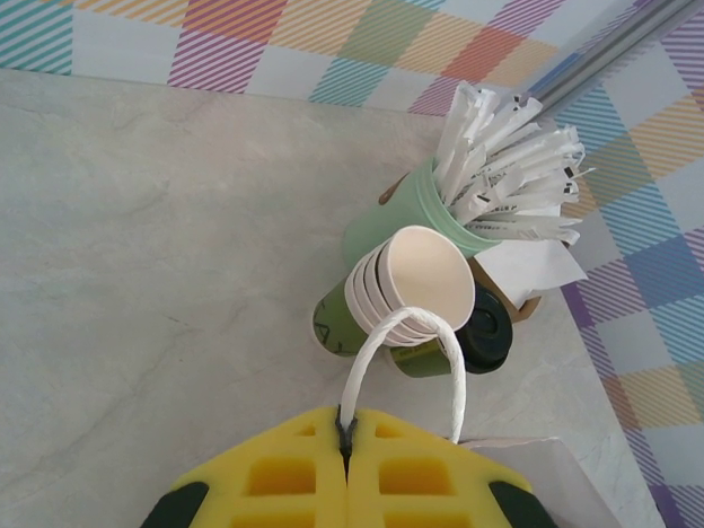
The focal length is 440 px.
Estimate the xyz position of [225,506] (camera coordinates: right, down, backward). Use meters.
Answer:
(-0.017, 0.032, -0.058)

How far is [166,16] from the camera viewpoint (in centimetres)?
39.2

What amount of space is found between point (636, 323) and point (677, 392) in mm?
112

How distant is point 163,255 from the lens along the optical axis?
0.40 meters

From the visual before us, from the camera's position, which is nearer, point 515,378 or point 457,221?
point 457,221

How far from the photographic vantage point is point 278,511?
58 mm

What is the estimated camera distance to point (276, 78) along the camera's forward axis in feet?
1.69

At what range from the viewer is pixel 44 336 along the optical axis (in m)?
0.33

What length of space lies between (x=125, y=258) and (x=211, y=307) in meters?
0.09

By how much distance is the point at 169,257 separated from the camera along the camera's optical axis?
40.1 cm

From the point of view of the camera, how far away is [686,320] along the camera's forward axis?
652 mm

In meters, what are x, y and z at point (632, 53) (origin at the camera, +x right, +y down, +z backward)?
(0.420, -0.315, -0.665)

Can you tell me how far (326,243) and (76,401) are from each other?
0.28 meters

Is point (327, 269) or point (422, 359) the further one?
point (327, 269)

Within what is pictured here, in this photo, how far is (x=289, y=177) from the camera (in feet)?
1.68

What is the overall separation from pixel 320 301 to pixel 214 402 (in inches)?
5.20

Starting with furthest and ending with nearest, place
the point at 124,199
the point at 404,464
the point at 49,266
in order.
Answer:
1. the point at 124,199
2. the point at 49,266
3. the point at 404,464

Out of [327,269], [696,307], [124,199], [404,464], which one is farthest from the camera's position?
[696,307]

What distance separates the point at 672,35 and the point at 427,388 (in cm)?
60.5

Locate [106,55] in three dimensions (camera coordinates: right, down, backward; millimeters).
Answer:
(-230, -195, -408)

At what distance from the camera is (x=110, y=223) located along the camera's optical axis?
1.260 feet

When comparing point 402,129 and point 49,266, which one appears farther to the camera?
point 402,129

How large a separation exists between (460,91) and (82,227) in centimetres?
33.9
